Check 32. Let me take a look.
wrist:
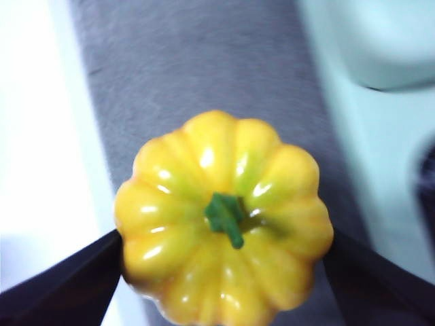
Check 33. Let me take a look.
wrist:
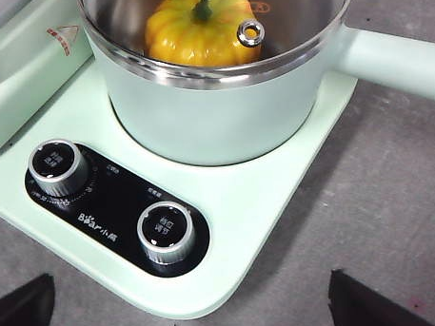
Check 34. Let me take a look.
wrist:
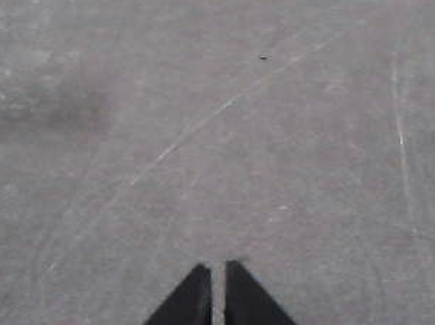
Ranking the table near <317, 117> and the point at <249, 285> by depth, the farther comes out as the table near <317, 117>.
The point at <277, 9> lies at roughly 53.3 cm from the camera.
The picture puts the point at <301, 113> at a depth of 40.6 cm.
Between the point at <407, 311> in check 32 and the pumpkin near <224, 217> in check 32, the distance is 4.8 cm.
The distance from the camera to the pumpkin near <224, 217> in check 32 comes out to 8.2 cm.
